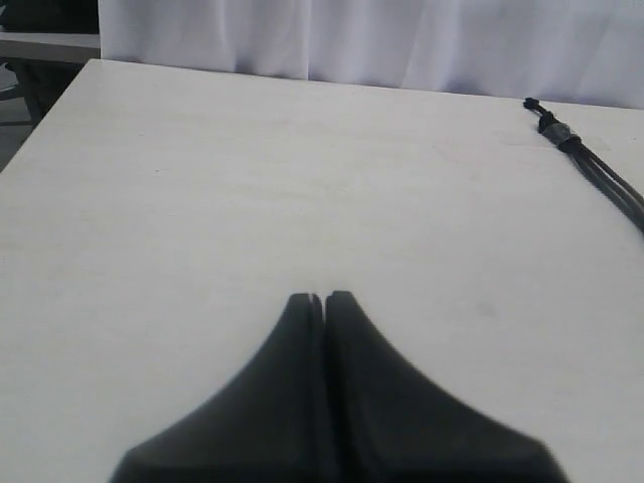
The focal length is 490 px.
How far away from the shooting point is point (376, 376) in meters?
0.077

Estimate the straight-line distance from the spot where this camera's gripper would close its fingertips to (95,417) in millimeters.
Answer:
216

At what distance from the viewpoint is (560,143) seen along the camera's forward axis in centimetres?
58.5

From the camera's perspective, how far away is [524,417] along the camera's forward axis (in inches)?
12.18

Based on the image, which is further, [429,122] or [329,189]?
[429,122]

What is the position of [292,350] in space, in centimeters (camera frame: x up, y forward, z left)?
(-2.3, 8.7, 0.5)

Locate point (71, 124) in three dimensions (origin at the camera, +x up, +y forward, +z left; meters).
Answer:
(0.096, 0.506, 0.251)

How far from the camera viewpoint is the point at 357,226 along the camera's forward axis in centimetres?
43.5

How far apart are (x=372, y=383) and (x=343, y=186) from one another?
1.343ft

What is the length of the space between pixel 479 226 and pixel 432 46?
291mm

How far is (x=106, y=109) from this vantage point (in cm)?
53.8

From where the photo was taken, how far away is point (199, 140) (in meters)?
0.512

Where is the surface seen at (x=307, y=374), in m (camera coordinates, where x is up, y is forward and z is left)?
(-0.025, 0.079, 0.002)

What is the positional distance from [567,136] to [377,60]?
0.812 feet

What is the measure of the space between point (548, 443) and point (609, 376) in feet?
0.261

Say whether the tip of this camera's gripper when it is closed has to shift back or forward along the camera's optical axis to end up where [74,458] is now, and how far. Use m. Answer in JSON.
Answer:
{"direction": "forward", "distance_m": 0.139}

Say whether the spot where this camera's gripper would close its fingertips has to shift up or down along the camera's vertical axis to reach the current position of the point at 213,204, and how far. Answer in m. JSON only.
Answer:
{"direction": "up", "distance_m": 0.044}

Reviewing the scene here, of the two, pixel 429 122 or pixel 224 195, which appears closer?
pixel 224 195

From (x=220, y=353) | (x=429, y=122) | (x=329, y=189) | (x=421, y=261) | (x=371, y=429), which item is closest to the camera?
(x=371, y=429)

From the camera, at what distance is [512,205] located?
48.7 cm

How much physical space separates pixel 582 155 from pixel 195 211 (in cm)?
43.3

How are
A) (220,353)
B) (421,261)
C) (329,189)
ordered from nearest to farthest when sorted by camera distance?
(220,353)
(421,261)
(329,189)

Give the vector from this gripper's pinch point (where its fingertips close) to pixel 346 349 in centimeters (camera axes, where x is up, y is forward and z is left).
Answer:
(0.9, -3.3, -0.3)

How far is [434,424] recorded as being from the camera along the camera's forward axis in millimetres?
62

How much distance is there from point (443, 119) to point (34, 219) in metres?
0.457

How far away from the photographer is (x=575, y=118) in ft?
2.172

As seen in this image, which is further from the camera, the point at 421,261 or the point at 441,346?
the point at 421,261
